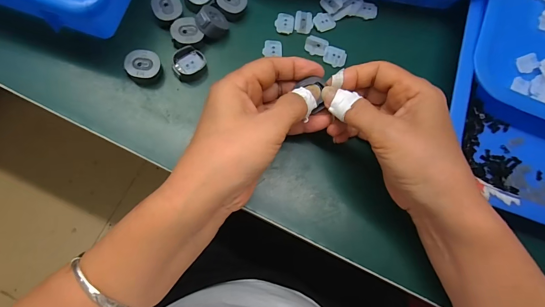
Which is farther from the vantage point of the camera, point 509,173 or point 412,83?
point 509,173

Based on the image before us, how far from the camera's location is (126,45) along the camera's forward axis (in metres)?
0.282

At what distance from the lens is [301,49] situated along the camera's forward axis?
11.92 inches

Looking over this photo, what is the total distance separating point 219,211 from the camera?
21.6cm

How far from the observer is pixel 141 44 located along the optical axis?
283 mm

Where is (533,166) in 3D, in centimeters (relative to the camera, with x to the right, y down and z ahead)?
(25.2, 1.2, 30.8)

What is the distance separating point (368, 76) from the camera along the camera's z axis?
24.4 centimetres

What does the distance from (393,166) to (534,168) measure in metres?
0.198

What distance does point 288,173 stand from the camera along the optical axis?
27.6cm

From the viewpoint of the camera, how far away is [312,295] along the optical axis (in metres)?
0.454

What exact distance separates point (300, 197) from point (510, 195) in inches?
6.82

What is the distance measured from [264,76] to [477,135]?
0.218 m

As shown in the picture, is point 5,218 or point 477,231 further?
point 5,218

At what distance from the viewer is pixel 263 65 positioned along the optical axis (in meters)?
0.233

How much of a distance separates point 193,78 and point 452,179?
0.711 feet

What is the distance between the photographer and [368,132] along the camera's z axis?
0.715ft

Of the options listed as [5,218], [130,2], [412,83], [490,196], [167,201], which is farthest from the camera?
[5,218]

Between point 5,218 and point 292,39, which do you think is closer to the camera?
point 292,39

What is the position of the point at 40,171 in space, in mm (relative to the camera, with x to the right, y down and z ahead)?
(-657, 50, 903)

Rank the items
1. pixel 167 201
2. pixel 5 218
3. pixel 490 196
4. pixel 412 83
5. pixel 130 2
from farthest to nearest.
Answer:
pixel 5 218, pixel 130 2, pixel 490 196, pixel 412 83, pixel 167 201

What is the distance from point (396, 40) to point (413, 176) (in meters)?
0.189

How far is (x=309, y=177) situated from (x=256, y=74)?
0.103 m

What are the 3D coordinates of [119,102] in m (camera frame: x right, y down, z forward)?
(-0.128, -0.042, 0.267)
